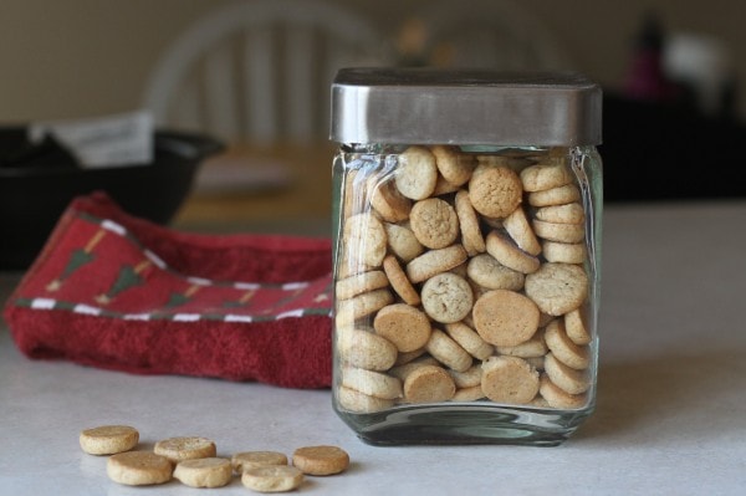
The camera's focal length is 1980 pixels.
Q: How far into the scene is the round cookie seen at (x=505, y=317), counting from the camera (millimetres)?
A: around 788 mm
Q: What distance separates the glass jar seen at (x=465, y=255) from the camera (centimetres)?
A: around 78.5 cm
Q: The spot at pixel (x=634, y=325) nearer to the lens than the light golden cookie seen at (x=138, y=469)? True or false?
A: false
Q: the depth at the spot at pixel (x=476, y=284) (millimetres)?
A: around 788 mm
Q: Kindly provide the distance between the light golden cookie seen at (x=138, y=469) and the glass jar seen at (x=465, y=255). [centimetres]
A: around 15.4 cm
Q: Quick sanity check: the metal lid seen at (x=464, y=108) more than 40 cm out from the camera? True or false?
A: true
